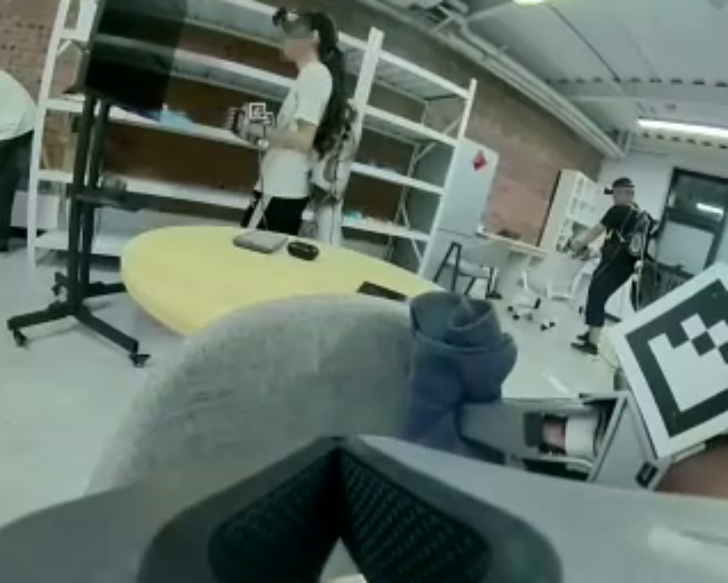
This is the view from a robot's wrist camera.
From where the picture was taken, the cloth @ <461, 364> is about 22 cm away.
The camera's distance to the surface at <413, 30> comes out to 267 cm.
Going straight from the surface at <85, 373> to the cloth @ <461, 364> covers 138 cm.
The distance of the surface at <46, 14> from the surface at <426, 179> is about 328 cm.
